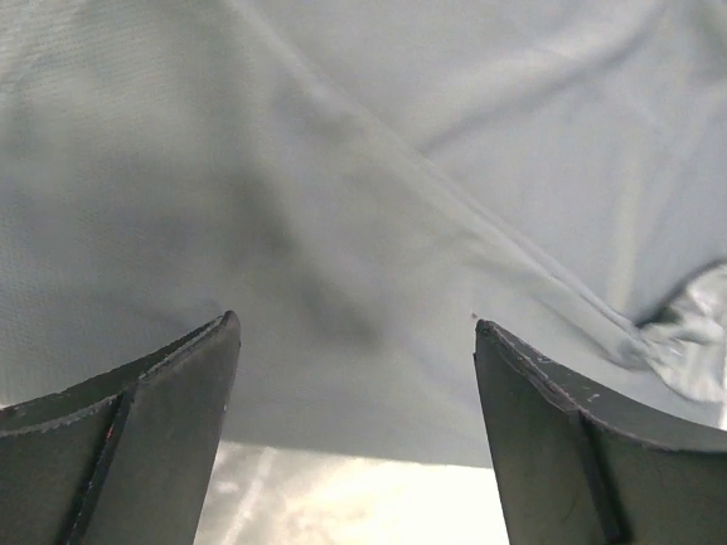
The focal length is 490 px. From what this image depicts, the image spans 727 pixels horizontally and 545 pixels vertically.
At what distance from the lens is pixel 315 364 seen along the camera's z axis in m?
0.201

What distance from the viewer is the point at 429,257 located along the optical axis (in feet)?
0.730

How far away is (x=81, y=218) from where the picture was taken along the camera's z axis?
5.78 inches

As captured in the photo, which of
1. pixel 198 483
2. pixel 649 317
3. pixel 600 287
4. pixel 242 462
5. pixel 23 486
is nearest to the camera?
pixel 23 486

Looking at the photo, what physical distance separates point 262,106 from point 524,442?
0.134 m

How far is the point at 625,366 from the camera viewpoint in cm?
34.0

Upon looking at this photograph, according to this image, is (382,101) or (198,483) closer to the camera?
(198,483)

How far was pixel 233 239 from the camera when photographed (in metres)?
0.173

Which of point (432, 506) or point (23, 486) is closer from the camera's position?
point (23, 486)

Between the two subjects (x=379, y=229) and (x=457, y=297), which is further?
(x=457, y=297)

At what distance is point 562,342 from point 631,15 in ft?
0.632

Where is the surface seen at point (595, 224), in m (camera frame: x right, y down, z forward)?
(0.138, -0.028, 0.289)

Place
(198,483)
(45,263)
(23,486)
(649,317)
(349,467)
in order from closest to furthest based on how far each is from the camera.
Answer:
(23,486) < (198,483) < (45,263) < (349,467) < (649,317)

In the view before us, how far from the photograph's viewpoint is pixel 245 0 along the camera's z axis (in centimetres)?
16.0

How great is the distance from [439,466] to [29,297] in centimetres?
19.7

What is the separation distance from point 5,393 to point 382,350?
0.442 feet

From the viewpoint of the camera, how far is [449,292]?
0.766 ft

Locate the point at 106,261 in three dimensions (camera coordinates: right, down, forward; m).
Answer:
(-0.079, -0.003, 0.153)

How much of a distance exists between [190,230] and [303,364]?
0.069 m

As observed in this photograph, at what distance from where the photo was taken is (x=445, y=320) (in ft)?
0.774

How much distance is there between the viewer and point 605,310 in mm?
312

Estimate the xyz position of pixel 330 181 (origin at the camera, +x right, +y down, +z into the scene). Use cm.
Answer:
(-1.2, -3.5, 18.9)

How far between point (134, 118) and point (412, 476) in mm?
198
